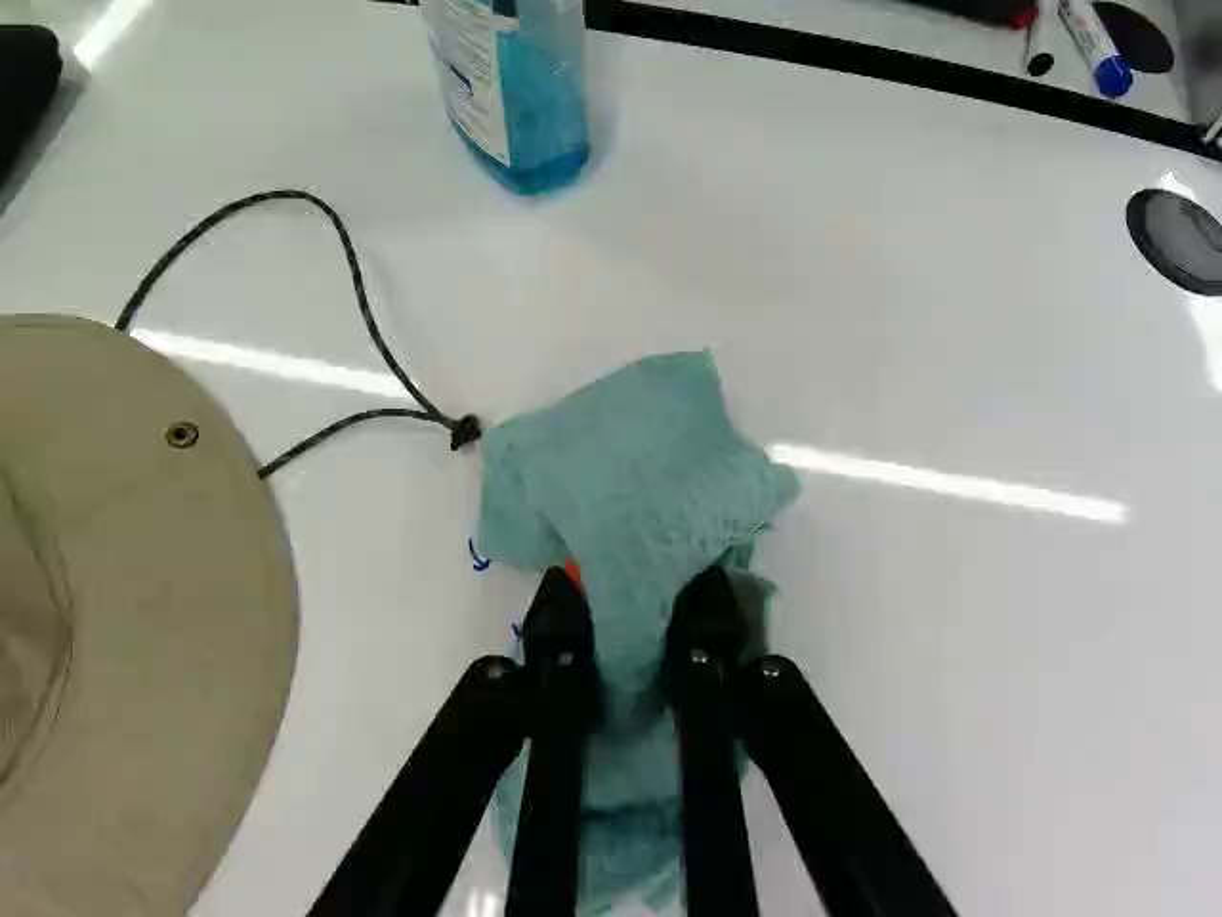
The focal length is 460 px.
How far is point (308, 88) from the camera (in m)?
0.280
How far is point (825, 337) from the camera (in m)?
0.255
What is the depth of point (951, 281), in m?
0.272
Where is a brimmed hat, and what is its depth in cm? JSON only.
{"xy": [142, 631], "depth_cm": 17.9}
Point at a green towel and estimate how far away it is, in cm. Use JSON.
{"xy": [631, 478], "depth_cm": 14.6}
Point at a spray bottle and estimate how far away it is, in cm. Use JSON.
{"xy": [518, 94], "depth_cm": 21.4}
